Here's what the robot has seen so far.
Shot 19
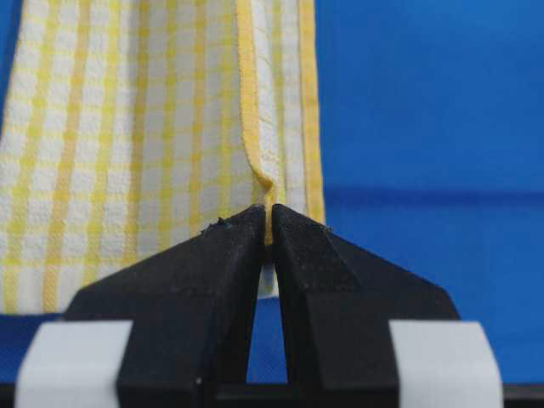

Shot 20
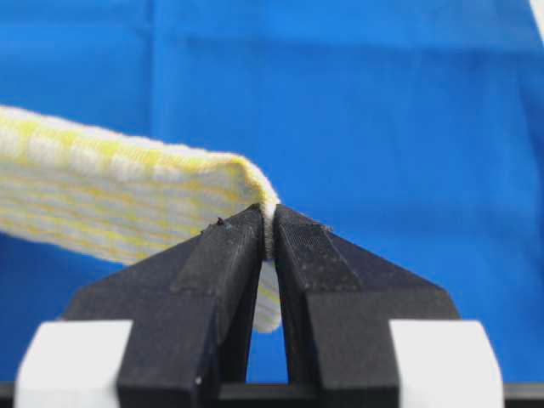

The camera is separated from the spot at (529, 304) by 32.7 cm.
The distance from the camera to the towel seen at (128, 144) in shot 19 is 21.9 cm.
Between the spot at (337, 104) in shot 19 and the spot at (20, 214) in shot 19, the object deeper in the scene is the spot at (337, 104) in shot 19.
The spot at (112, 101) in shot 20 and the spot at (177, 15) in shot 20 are 8.0 cm apart.
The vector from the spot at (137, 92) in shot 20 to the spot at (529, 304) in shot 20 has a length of 27.3 cm.
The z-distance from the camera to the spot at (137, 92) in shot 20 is 33.5 cm.
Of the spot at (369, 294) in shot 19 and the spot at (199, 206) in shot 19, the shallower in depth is the spot at (369, 294) in shot 19.
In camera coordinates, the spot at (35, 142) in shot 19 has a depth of 21.0 cm.
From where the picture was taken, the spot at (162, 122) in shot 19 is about 22.3 cm away.
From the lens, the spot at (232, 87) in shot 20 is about 34.9 cm away.
